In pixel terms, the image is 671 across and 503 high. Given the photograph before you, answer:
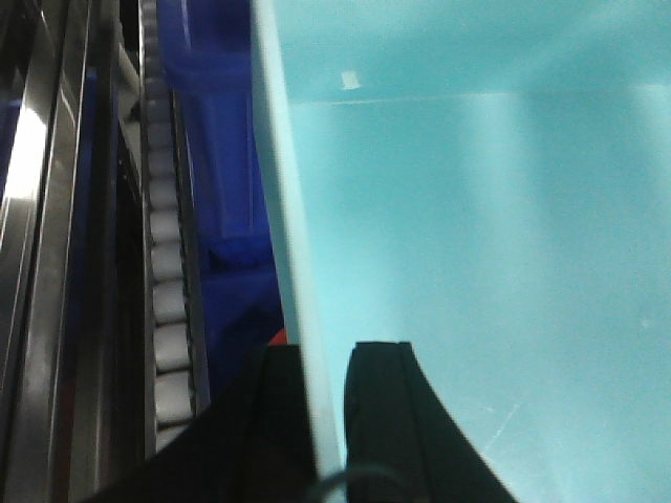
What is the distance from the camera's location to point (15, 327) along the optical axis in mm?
349

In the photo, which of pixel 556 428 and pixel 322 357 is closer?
pixel 322 357

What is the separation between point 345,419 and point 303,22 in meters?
0.161

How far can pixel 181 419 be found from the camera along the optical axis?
0.356m

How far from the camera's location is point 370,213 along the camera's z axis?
0.712ft

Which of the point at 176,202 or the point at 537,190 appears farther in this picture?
the point at 176,202

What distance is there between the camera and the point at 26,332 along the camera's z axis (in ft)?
1.149

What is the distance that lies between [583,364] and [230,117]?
0.211 meters

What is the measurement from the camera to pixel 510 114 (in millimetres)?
243

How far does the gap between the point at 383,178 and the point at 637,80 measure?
137 millimetres

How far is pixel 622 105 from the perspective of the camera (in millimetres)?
252

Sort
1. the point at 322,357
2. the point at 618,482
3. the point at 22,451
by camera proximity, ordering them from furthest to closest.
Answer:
the point at 22,451
the point at 618,482
the point at 322,357

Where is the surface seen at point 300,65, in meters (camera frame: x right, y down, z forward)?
(-0.010, -0.069, 0.221)

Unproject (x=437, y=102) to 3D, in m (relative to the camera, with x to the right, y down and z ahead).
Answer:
(0.053, -0.058, 0.238)

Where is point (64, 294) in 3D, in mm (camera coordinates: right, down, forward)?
(-187, 49, 376)

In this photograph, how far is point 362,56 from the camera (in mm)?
219

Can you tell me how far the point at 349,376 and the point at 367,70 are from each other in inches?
6.33

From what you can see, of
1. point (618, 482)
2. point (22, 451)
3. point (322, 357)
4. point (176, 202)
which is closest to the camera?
point (322, 357)

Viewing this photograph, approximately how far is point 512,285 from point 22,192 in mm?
366

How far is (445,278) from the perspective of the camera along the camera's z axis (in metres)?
0.212

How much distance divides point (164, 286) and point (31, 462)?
0.141 meters

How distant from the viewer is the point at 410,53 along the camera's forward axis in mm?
220
